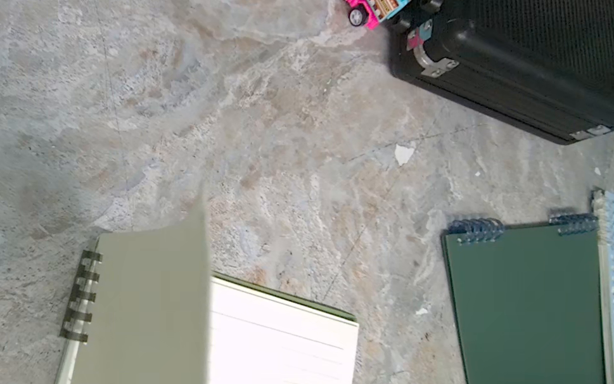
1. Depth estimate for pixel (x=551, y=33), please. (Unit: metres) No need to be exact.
0.38 m or so.
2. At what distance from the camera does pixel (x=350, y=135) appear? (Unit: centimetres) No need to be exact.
Around 34 cm.
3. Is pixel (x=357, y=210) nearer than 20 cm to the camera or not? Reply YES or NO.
NO
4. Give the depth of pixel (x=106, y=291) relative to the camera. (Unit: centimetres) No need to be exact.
Close to 20 cm.
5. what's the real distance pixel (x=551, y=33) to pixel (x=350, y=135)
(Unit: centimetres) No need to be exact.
Close to 17 cm.
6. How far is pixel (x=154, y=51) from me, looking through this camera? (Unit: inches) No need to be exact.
I'd say 10 in.
